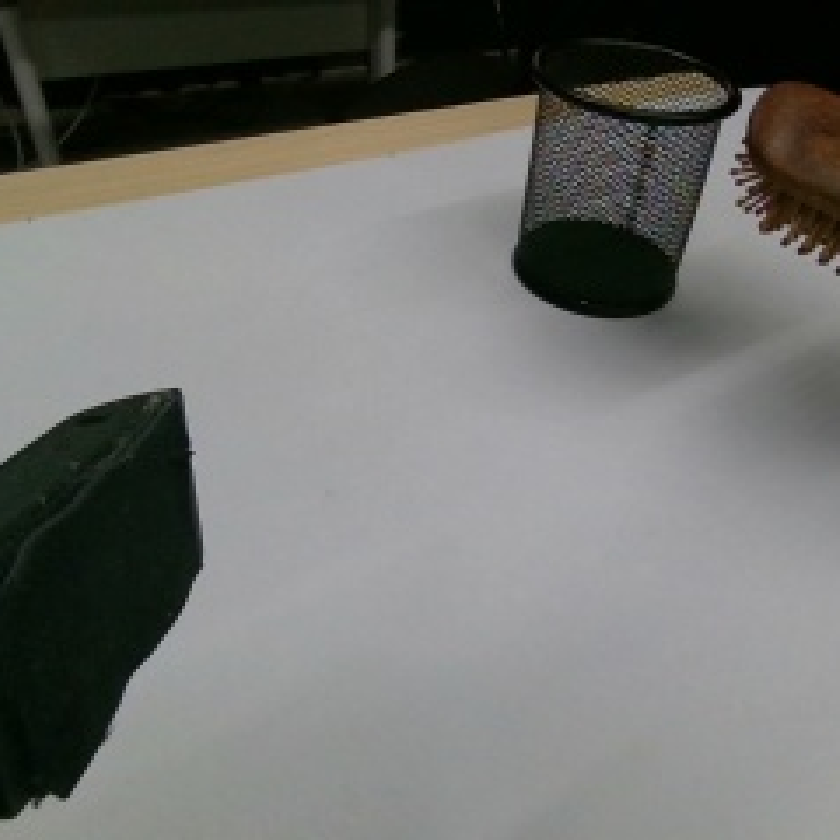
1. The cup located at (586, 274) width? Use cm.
My estimate is 7.5 centimetres.
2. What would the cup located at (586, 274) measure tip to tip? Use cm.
About 12.7 centimetres.
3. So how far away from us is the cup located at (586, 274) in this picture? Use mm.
Roughly 349 millimetres from the viewpoint.
